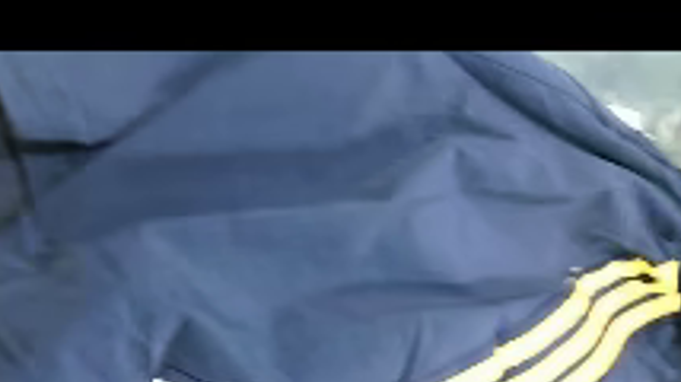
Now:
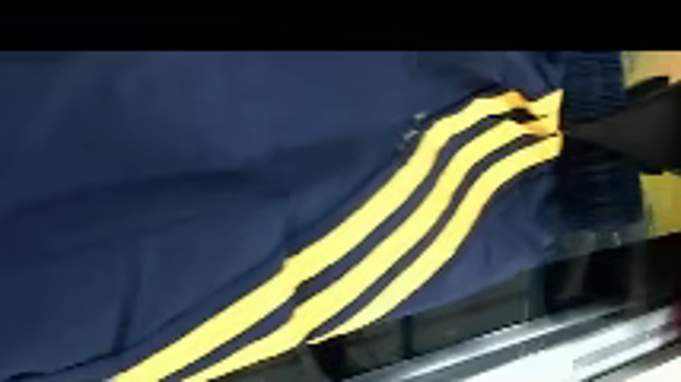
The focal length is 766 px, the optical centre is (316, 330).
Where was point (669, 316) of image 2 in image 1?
out of view
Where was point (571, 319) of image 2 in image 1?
out of view
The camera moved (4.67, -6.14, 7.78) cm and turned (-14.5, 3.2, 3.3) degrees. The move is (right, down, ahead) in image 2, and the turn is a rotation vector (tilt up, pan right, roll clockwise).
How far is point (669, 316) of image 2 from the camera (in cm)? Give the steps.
Match in image 1: out of view, so can't triangulate
Depth ≈ 60.1 cm
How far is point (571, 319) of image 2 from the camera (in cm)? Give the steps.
Match in image 1: out of view, so can't triangulate
Depth ≈ 51.8 cm
